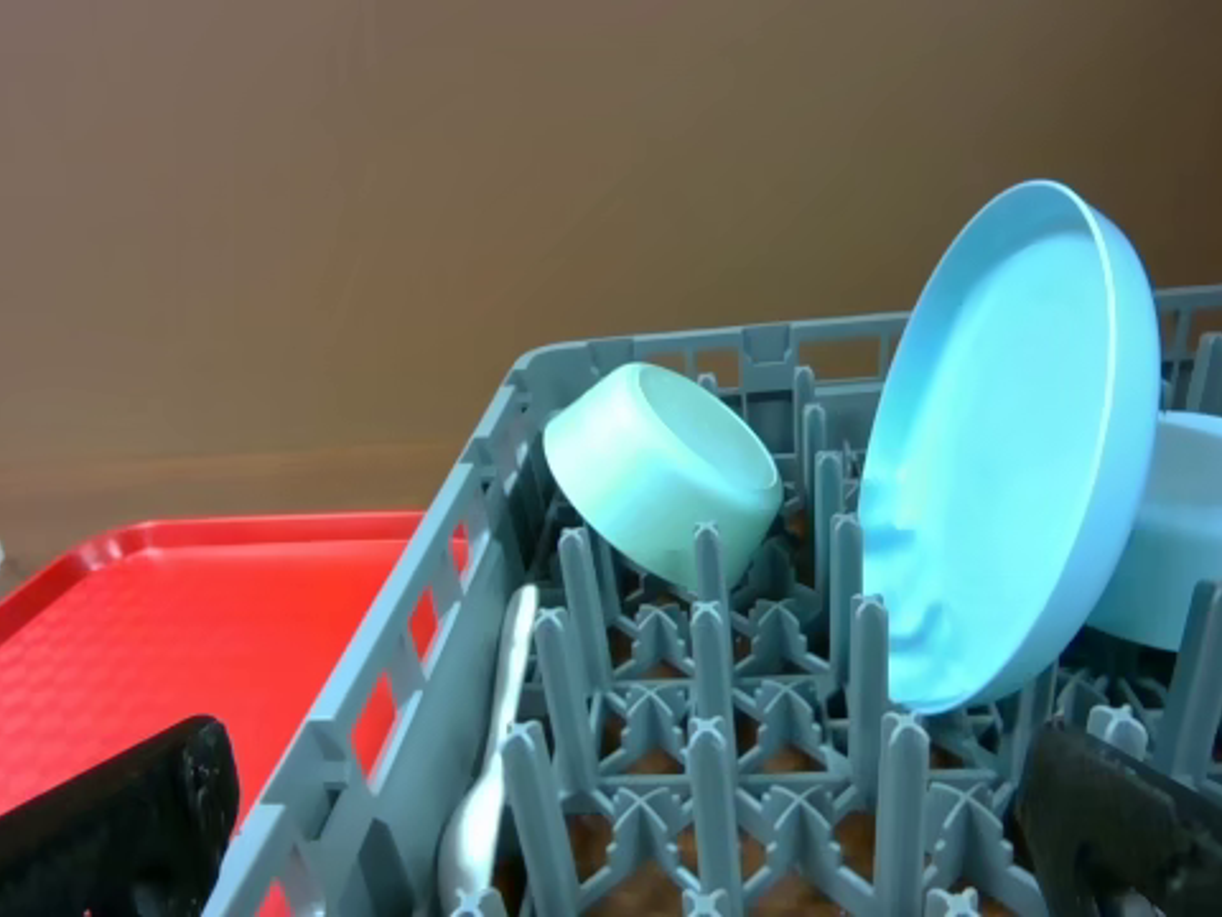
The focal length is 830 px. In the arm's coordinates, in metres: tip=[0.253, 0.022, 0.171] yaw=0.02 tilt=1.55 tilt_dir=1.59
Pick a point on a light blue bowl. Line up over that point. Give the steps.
Light blue bowl: pixel (1011, 434)
Going straight down, the gripper lands: below the picture
Gap right in the picture ~ 0.132 m
Gap up in the picture ~ 0.203 m
Picture right, in the arm's axes = (cos(yaw), sin(yaw)) = (cos(0.02), sin(0.02)) = (1.000, 0.020)
Picture up, in the arm's axes = (-sin(yaw), cos(yaw)) = (-0.020, 1.000)
Move = gap right * picture right + gap up * picture up = 0.132 * (1.000, 0.020) + 0.203 * (-0.020, 1.000) = (0.128, 0.206) m
Goal = tip + move = (0.253, 0.022) + (0.128, 0.206) = (0.381, 0.228) m
Distance to move = sqrt(0.128**2 + 0.206**2) = 0.243 m
Already lined up (within 0.02 m)? 0.243 >= 0.02, so no
